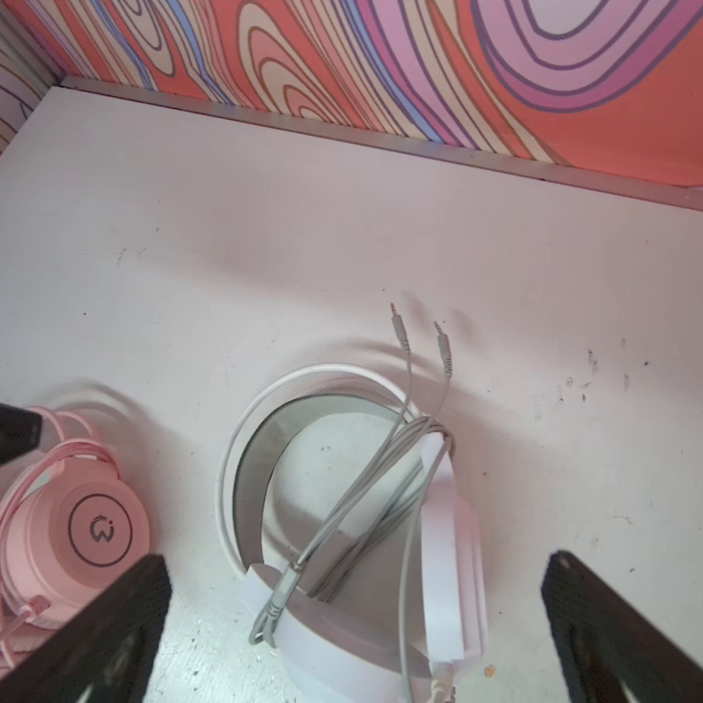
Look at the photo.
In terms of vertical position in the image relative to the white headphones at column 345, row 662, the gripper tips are further up.
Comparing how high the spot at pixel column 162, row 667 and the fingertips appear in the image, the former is lower.
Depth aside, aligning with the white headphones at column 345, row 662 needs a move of 0 cm to the left and 14 cm down.
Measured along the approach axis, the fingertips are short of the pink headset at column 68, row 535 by 13 cm.
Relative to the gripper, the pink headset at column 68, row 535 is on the left.
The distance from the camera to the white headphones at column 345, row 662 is 20 cm.
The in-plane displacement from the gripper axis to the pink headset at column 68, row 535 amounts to 20 cm to the left and 14 cm down.
